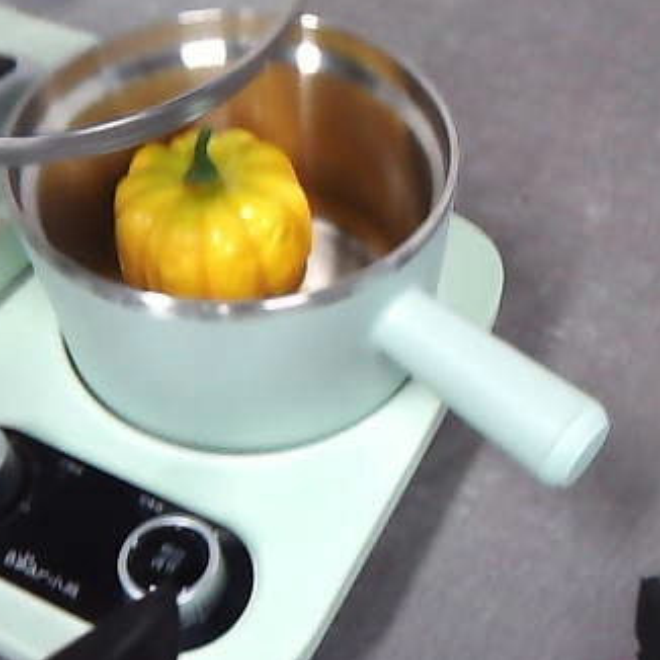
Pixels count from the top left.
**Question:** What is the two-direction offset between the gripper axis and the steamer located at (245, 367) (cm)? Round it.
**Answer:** 5 centimeters left and 3 centimeters down

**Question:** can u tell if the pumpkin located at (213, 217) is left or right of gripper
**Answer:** left

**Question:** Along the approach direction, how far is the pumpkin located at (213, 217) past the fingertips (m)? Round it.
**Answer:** 0.25 meters

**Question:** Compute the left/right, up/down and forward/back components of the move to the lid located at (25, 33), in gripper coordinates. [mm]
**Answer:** 181 millimeters left, 74 millimeters up and 367 millimeters forward

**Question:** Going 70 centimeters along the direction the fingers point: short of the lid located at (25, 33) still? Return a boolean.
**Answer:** false

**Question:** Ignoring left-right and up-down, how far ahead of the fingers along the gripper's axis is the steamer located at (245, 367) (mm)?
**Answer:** 180 millimeters

